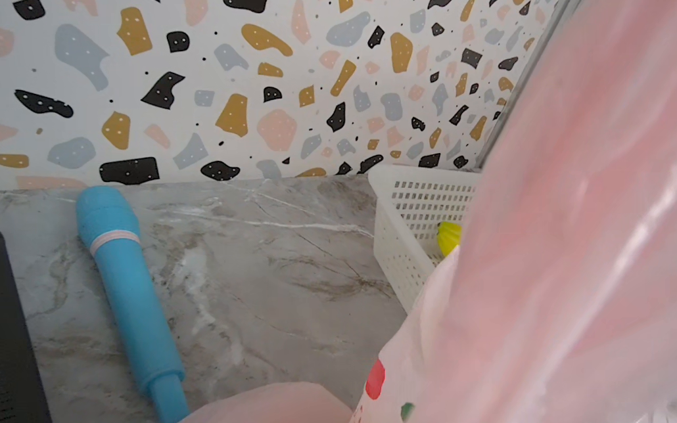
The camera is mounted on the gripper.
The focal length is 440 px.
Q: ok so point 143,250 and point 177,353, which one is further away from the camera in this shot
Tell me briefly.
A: Comparing how far point 143,250 and point 177,353 are from the camera, the farther is point 143,250.
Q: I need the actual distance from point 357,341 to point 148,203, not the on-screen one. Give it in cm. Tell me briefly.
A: The segment joining point 357,341 and point 148,203 has a length of 26.3 centimeters.
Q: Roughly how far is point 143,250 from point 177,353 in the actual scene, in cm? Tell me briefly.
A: Straight-line distance, point 143,250 to point 177,353: 13.5 centimeters.
